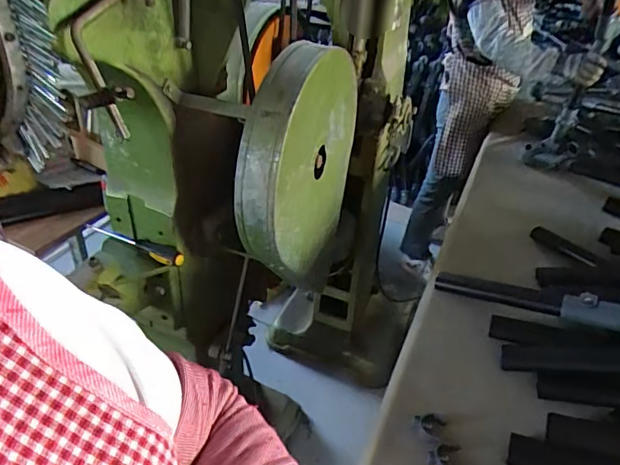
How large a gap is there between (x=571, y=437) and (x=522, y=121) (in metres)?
1.269

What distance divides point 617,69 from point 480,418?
192.2cm

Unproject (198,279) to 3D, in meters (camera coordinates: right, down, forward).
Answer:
(-0.249, 0.104, 1.081)

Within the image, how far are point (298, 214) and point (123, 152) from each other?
13.06 inches

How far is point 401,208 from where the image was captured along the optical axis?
2559mm

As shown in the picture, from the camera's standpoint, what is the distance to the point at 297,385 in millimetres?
1774

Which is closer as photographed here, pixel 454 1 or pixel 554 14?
pixel 454 1

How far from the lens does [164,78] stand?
77.3 cm

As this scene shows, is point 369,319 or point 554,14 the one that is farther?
point 554,14

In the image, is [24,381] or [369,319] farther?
[369,319]

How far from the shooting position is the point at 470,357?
858 mm

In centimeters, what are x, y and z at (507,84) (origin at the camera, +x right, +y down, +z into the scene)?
(67.5, -50.6, 165.6)

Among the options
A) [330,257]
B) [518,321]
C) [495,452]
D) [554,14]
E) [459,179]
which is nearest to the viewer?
[495,452]

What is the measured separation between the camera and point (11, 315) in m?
0.193

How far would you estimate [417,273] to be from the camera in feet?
7.173

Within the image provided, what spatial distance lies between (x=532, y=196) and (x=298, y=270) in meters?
0.773

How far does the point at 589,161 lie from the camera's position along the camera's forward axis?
4.588 feet

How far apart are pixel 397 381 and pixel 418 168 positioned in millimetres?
1870

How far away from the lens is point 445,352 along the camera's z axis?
2.842ft

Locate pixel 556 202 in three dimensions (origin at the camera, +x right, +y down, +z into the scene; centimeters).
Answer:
(68.0, -8.3, 133.8)

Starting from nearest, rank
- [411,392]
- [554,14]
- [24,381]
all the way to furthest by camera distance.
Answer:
[24,381], [411,392], [554,14]

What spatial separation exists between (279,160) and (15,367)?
1.922 feet

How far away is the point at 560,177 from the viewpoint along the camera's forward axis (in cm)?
140.4
